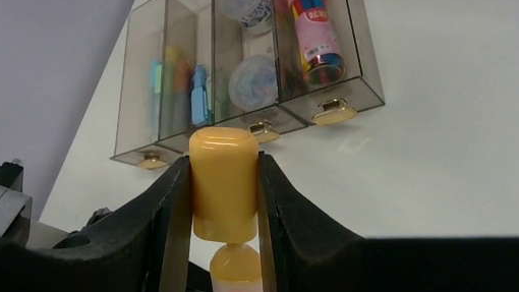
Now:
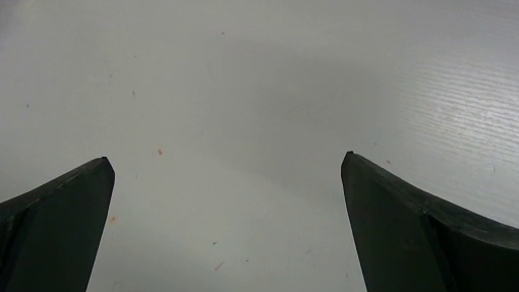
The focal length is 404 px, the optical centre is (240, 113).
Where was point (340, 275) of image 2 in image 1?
out of view
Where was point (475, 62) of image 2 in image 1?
out of view
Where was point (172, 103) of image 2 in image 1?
out of view
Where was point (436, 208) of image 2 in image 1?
on the gripper
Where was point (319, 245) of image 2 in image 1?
out of view
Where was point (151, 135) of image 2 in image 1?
out of view
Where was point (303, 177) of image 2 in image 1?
out of view
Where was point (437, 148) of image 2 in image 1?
out of view
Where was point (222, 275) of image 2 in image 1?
out of view
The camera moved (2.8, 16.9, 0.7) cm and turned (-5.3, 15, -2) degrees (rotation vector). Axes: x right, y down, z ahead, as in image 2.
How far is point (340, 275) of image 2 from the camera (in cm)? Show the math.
In image 1: out of view, so can't triangulate
Depth: about 26.6 cm
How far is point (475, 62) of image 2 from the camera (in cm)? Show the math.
In image 1: out of view, so can't triangulate
Depth: about 27.0 cm
